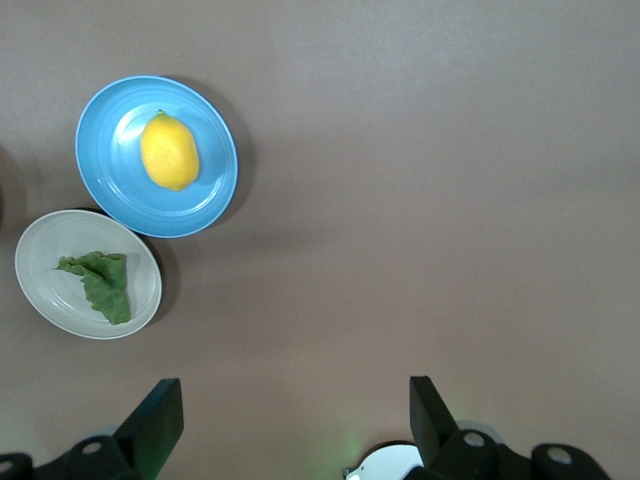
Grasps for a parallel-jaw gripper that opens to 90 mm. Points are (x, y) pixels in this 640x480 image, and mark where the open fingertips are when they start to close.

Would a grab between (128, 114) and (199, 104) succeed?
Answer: No

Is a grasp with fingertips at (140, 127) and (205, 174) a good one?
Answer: Yes

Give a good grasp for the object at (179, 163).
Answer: [[140, 127], [202, 178]]

